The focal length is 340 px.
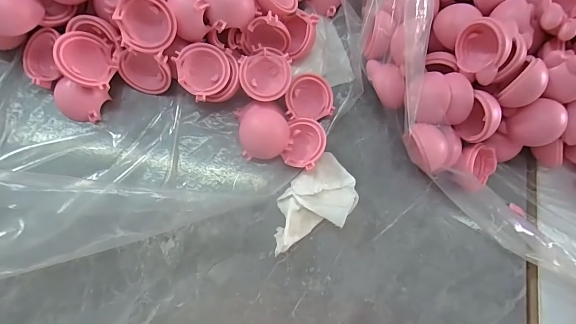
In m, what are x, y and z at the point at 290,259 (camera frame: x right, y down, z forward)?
(0.002, 0.057, 0.198)

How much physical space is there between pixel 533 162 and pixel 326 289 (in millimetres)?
164

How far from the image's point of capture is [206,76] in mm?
198

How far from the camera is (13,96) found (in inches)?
7.61

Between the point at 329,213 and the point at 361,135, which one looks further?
the point at 361,135

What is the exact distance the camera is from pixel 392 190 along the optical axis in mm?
214

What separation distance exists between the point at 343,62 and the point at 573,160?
0.165m

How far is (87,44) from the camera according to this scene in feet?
0.614

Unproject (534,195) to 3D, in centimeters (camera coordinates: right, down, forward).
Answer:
(16.5, 2.2, 22.7)

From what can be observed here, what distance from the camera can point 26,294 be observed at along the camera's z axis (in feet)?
0.580

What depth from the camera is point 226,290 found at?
0.189m

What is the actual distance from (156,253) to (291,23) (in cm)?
16.0

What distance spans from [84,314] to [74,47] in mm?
142

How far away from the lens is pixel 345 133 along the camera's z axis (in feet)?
0.720

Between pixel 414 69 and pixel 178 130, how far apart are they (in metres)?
0.140

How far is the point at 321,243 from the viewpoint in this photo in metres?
0.202

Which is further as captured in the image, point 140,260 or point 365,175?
point 365,175

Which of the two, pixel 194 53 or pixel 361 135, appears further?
pixel 361 135

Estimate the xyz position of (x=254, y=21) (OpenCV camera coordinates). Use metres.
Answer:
(-0.019, -0.080, 0.193)

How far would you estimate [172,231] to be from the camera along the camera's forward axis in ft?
0.631

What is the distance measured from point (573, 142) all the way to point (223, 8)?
0.220 metres
